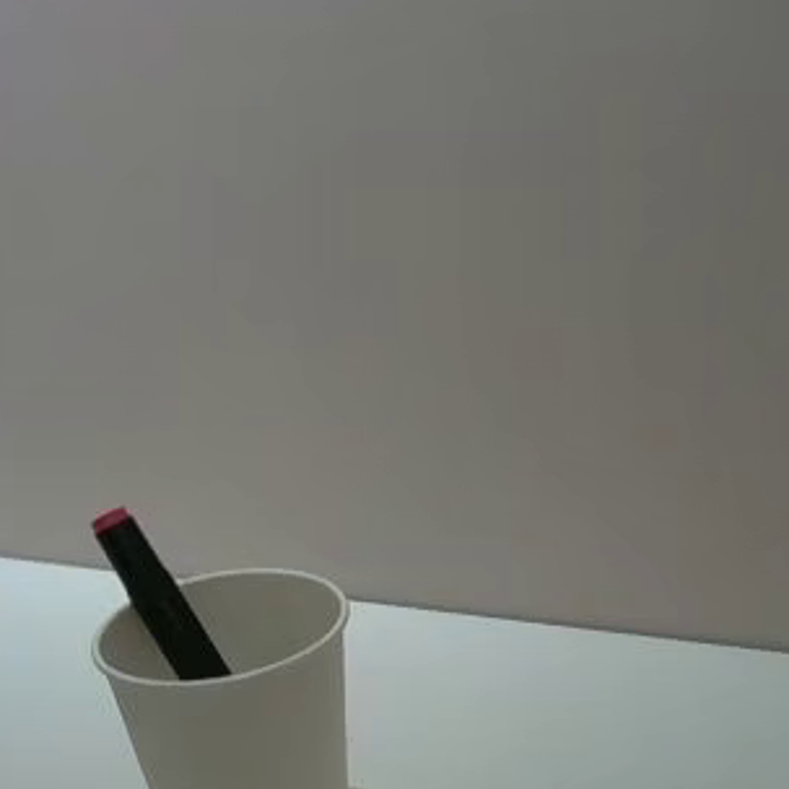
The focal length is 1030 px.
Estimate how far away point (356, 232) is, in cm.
53.6
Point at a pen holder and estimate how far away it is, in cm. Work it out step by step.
Position in the image: (240, 759)
Edges: (137, 752), (347, 745)
Size in the image = sqrt((347 - 137)**2 + (752 - 745)**2) = 210 px
Real size ~ 7.2 cm
Depth = focal length * real size / size in the image = 1030 * 7.2 / 210 = 35.3 cm
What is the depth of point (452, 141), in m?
0.499
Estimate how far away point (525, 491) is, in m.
0.566
